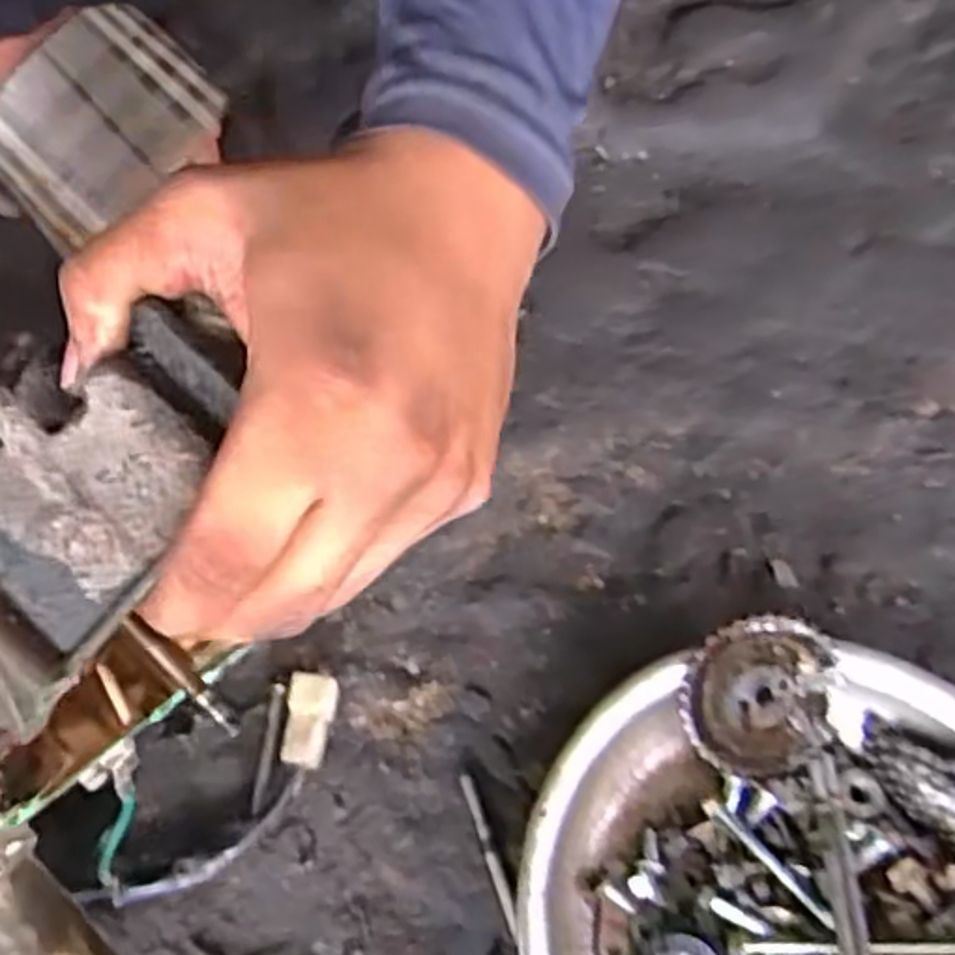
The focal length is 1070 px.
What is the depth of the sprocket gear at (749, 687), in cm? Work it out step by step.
Edges: (760, 615), (760, 779)
Actual size ≈ 6.4 cm
Apparent size = 779 - 615 = 164 px
Distance from the camera = focal length × actual size / apparent size = 1070 × 6.4 / 164 = 41.8 cm
